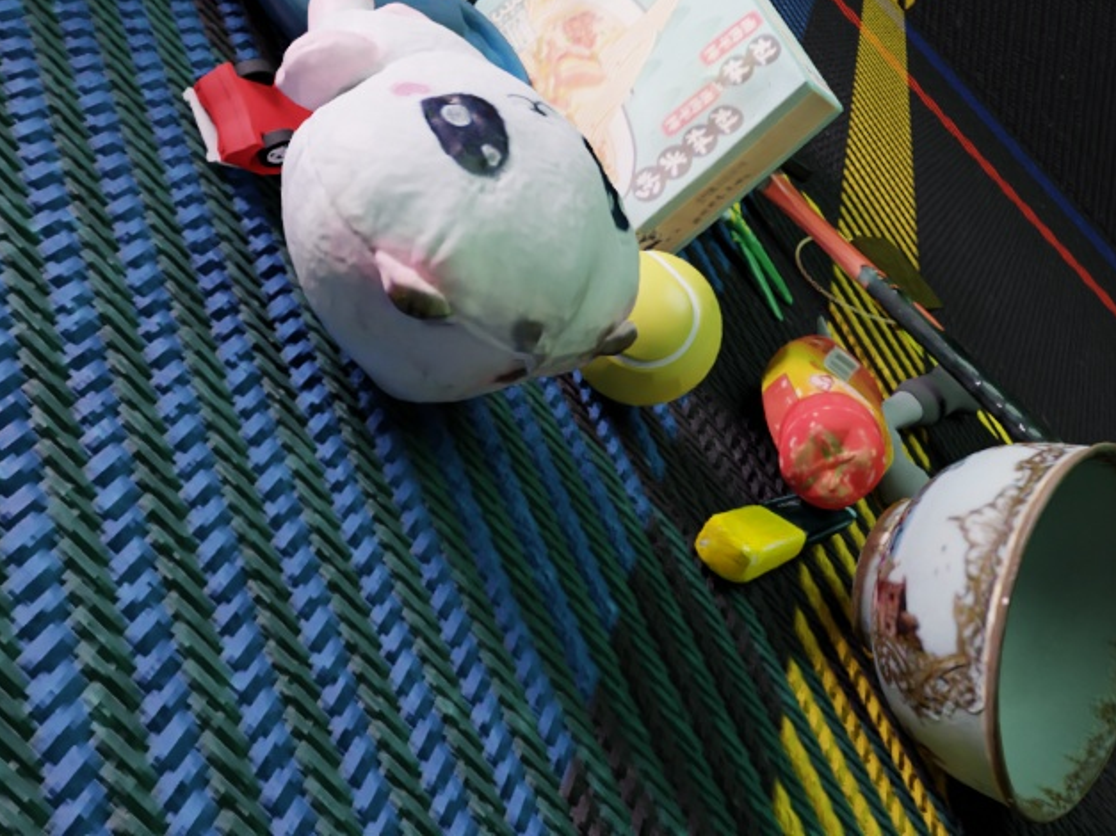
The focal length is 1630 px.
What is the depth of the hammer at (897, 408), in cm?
102.5
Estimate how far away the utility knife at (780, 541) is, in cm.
72.6
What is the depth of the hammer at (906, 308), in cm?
106.1
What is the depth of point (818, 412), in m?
0.77
